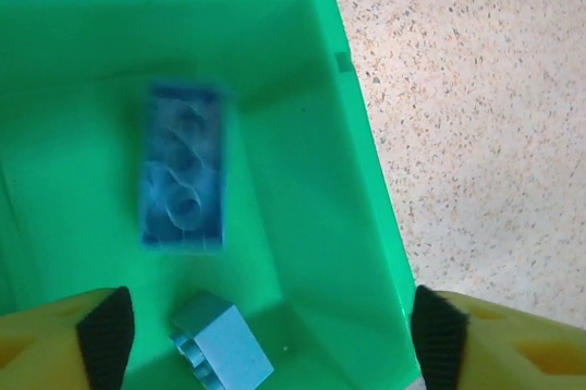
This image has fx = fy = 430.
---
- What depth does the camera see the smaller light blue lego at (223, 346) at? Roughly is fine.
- approximately 15 cm
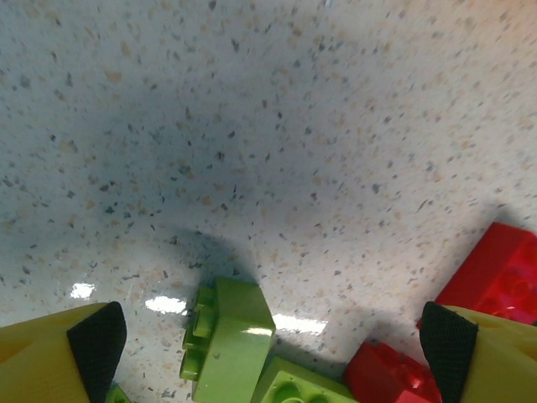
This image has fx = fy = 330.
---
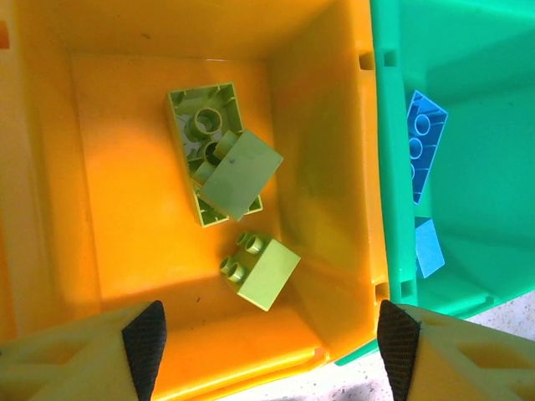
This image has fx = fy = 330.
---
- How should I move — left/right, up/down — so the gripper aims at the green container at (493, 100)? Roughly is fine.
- right 13 cm, up 4 cm
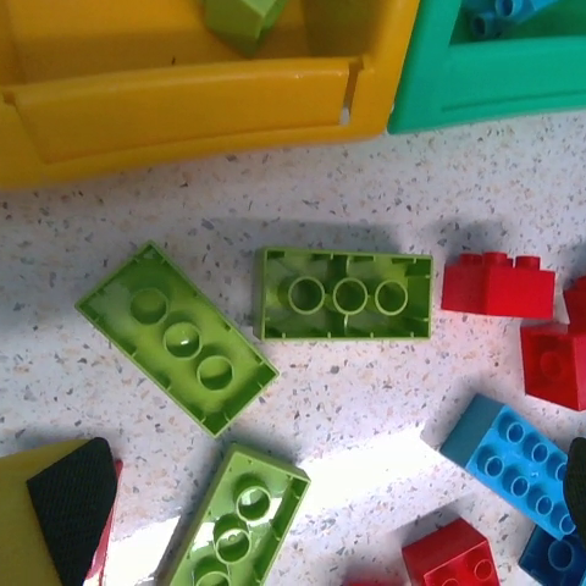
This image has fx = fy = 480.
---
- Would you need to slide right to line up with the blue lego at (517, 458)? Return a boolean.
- true
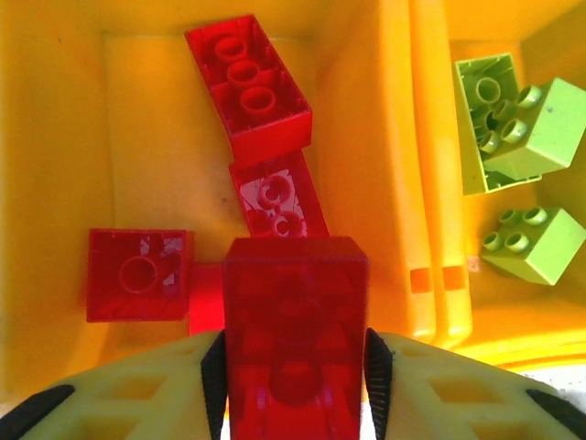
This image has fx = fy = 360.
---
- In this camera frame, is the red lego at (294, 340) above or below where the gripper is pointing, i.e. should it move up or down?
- up
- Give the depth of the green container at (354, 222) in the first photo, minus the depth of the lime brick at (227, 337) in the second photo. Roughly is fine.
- 4 cm
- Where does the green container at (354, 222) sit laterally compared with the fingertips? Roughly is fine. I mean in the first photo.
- right 3 cm
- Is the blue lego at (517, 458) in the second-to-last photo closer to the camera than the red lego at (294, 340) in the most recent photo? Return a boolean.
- false
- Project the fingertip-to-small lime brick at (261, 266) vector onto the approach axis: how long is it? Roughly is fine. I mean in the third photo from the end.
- approximately 6 cm
